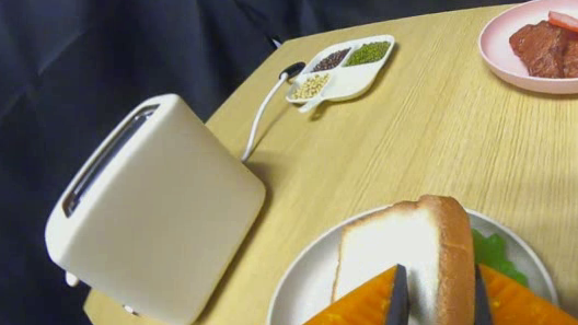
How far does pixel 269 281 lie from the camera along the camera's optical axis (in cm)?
32.7

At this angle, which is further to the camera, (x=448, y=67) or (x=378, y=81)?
(x=378, y=81)

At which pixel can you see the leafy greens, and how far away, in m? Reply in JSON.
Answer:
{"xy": [497, 254], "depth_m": 0.191}

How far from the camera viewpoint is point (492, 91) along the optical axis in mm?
326

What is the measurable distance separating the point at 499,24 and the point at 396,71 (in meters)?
0.158

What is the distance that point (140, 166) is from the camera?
29.3 centimetres

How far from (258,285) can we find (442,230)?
0.812 ft

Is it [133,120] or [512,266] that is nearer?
[512,266]

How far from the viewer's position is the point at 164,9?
0.929 metres

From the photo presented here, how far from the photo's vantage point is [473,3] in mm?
567

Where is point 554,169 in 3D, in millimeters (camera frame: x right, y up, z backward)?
(204, -11, -225)

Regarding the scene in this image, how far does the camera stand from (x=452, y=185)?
28.0cm

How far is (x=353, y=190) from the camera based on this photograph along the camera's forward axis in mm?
349

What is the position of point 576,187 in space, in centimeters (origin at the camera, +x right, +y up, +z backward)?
(20.6, -2.8, -20.2)

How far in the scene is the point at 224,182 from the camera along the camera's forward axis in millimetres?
360

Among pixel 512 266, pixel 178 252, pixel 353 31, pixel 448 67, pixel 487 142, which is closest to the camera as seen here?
pixel 512 266

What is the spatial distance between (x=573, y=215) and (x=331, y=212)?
21.7 cm

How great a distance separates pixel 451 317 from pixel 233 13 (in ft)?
3.538
